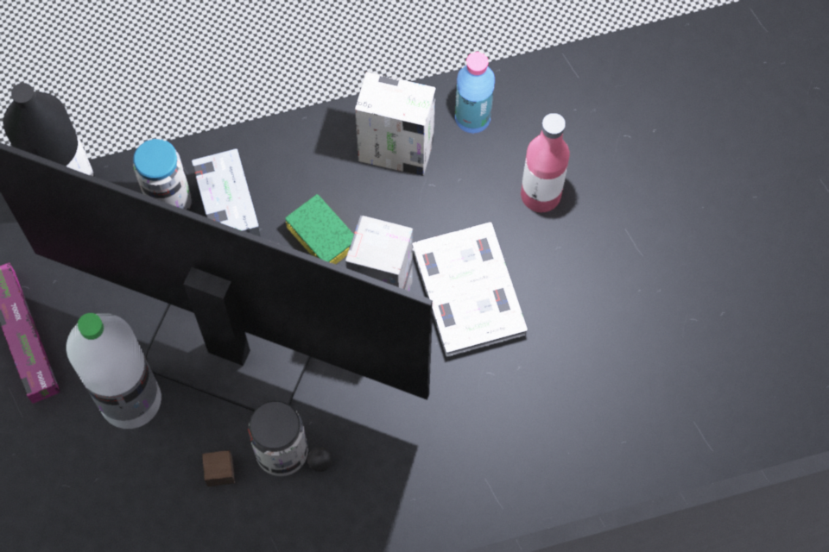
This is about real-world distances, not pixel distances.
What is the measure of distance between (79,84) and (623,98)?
1.47 metres

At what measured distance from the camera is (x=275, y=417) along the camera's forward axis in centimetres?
212.7

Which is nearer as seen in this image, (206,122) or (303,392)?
(303,392)

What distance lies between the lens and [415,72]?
11.442ft

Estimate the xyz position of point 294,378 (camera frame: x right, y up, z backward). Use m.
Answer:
(-0.171, -0.145, -2.277)

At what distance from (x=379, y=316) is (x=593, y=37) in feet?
2.49

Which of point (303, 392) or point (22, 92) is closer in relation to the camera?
point (22, 92)

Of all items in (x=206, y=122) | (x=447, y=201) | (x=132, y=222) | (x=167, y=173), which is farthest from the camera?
(x=206, y=122)

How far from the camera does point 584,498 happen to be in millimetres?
2224

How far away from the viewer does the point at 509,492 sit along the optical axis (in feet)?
7.31

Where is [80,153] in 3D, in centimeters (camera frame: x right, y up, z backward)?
(-47.2, 17.3, -226.7)

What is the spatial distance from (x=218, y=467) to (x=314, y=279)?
412mm

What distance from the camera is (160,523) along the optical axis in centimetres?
220.9

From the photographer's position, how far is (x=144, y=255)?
82.08 inches

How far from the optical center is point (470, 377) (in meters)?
2.29

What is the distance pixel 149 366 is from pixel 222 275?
0.31 metres

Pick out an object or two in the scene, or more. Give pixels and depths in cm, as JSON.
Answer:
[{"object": "monitor", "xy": [226, 287], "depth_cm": 203.8}, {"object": "cube", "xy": [218, 468], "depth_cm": 219.9}]

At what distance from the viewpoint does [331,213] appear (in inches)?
92.43
